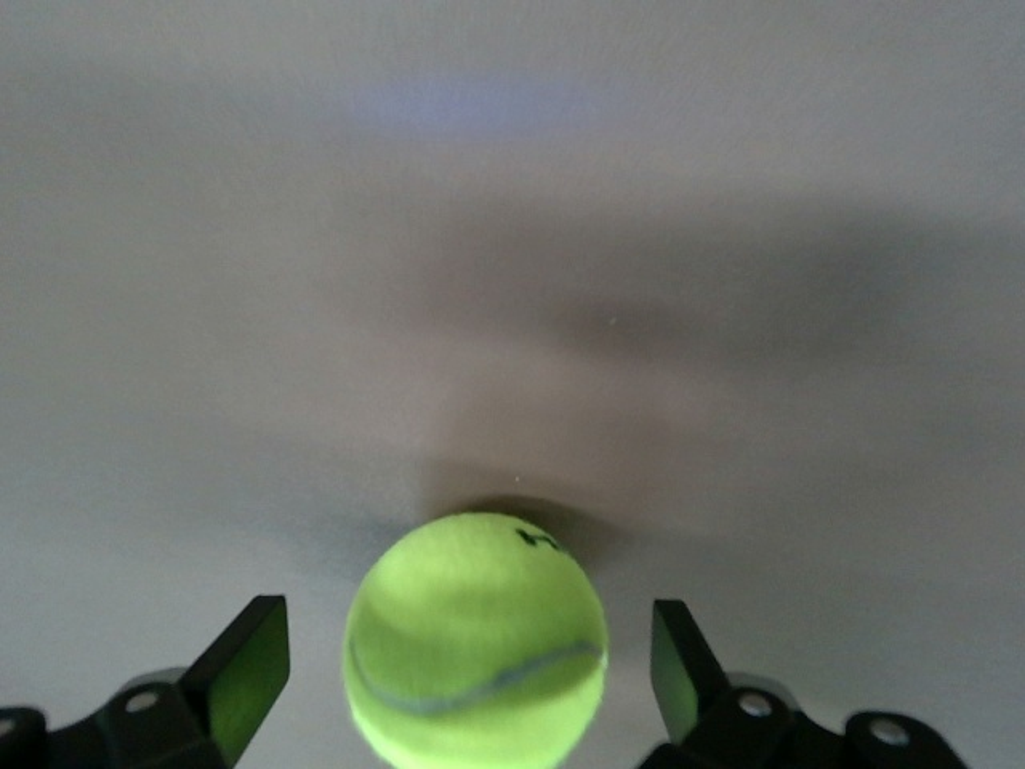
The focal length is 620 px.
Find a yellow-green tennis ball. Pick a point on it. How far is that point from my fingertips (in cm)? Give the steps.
Where the fingertips would meet: at (475, 612), depth ≈ 16.4 cm
Yellow-green tennis ball: at (474, 649), depth ≈ 12.3 cm
Forward = object depth - fingertip depth = 12.3 - 16.4 = -4.1 cm
Right of the fingertips ≈ 0.2 cm
Down from the fingertips ≈ -0.7 cm
Straight-line distance = sqrt(forward^2 + right^2 + down^2) = sqrt((-4.1)^2 + 0.2^2 + (-0.7)^2) = 4.2 cm
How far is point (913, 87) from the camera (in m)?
0.101
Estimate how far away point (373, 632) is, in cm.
13.1
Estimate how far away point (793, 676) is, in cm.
17.4
